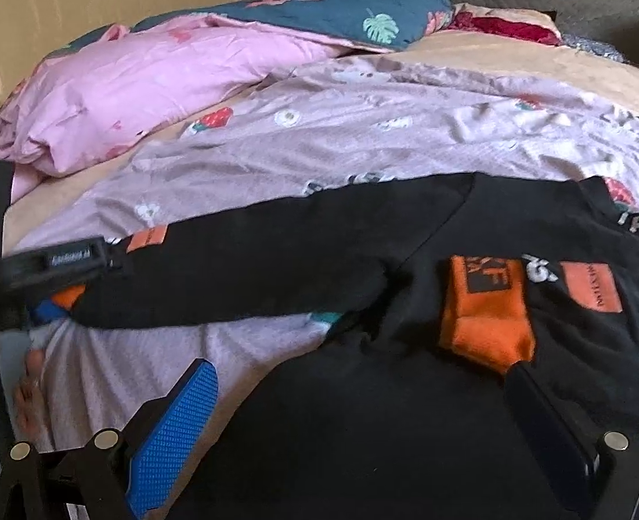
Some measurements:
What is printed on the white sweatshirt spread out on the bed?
The sweatshirt on the bed is black, not white, and it has orange patches and white lettering on it.
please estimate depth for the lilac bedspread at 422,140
14.9 in
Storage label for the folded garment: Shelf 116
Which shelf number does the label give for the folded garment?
The label gives shelf 116 for the folded garment.
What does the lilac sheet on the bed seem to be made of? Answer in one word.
Fabric
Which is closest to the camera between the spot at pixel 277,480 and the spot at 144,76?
the spot at pixel 277,480
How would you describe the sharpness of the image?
Somewhat soft, with fine detail blurred
